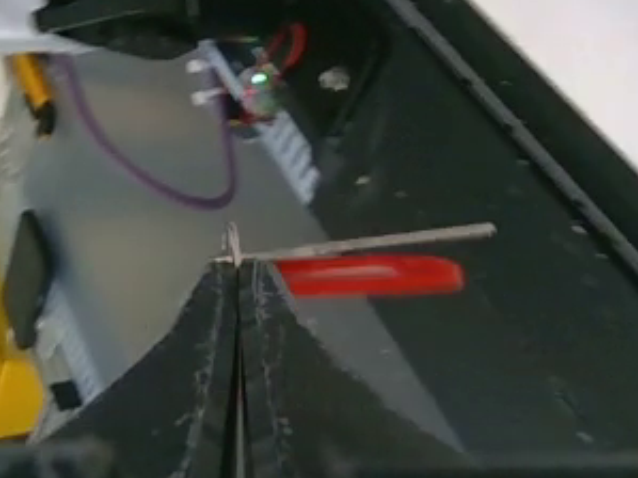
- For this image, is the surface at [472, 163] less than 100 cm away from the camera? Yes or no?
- Yes
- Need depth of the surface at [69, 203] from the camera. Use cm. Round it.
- 81 cm
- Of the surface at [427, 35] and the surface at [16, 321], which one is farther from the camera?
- The surface at [16, 321]
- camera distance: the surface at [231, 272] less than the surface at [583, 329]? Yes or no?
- Yes
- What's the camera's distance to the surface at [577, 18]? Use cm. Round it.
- 38 cm
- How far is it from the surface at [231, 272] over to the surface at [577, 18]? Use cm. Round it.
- 29 cm
